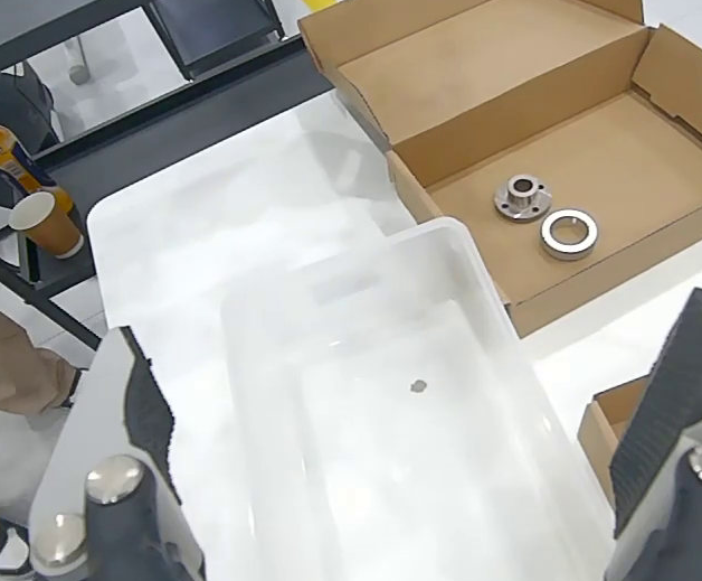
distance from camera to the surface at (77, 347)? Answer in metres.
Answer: 1.385 meters
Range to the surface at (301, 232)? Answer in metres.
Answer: 0.561 meters
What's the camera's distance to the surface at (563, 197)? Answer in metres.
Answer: 0.502 meters
